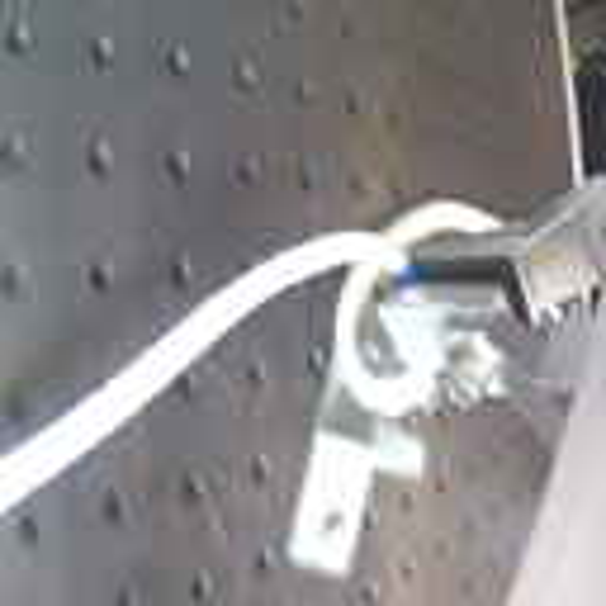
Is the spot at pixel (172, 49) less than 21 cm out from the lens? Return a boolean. True
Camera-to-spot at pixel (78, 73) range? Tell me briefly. About 12.3 cm.
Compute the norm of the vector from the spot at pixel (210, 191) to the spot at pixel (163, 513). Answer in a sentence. It's about 7.3 cm.
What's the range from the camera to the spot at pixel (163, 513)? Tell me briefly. 13.6 cm or so.
